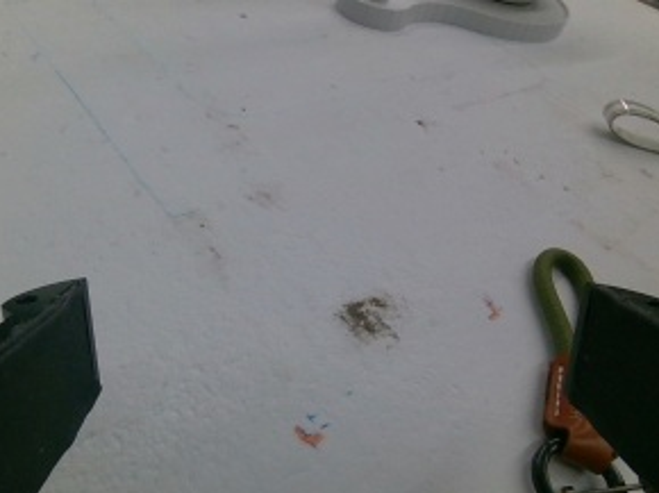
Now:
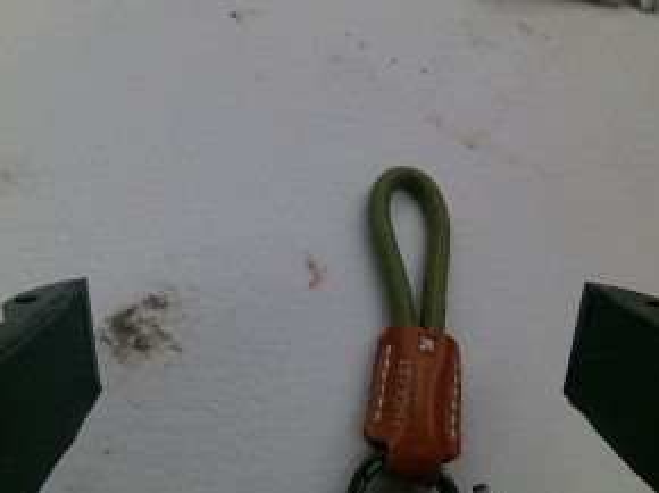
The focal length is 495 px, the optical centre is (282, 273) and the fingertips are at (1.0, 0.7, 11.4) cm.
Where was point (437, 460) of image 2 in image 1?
[607, 454]
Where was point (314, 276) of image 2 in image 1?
[492, 311]
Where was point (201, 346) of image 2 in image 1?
[412, 339]
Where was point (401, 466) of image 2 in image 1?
[577, 452]
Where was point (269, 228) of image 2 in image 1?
[456, 271]
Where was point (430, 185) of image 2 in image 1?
[581, 265]
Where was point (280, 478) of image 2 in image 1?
[476, 443]
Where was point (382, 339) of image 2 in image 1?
[554, 363]
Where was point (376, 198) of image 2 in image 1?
[540, 265]
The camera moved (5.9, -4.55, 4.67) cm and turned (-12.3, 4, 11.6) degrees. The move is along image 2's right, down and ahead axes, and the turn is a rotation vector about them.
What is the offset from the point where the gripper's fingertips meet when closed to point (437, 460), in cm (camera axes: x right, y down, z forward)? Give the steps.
In image 1: (607, 454)
Lens distortion: small
With the camera's turn undone = (607, 454) rotated by (12.3, -4, -11.6) degrees = (565, 277)
Disparity in y = 277 − 460 = -183 px
Pixels from centre = 277 − 273 = 4 px
Depth = (focal length × move down − pixels from centre × move ahead) / disparity = (495 × (-4.55) − 4 × 4.67) / (-183) = (-2252.25 − 18.68) / (-183) = -2270.93 / (-183) = 12.4 cm
Right of the camera = (x − centre x) × depth / focal length = (437 − 282) × 12.4 / 495 = 3.9 cm
Down from the camera = (y − centre y) × depth / focal length = (460 − 273) × 12.4 / 495 = 4.7 cm
Offset = (right, down, depth) − fingertips = (3.9, 4.7, 12.4) − (1.0, 0.7, 11.4) = (2.9, 4.0, 1.0) cm
If I closed now, would that point be between the fingertips? no
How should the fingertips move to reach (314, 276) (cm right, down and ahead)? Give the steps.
In image 1: (492, 311)
Lens distortion: small
With the camera's turn undone = (492, 311) rotated by (12.3, -4, -11.6) degrees = (448, 166)
Disparity in x = 448 − 314 = 134 px
Pixels from centre = 448 − 282 = 166 px
Depth = (focal length × move right − pixels from centre × move ahead) / disparity = (495 × 5.9 − 166 × 4.67) / 134 = (2920.5 − 775.22) / 134 = 2145.28 / 134 = 16.0 cm
Right of the camera = (x − centre x) × depth / focal length = (314 − 282) × 16.0 / 495 = 1.0 cm
Down from the camera = (y − centre y) × depth / focal length = (276 − 273) × 16.0 / 495 = 0.1 cm
Offset = (right, down, depth) − fingertips = (1.0, 0.1, 16.0) − (1.0, 0.7, 11.4) = (0.0, -0.6, 4.6) cm
If I closed now, would that point be between the fingertips? no
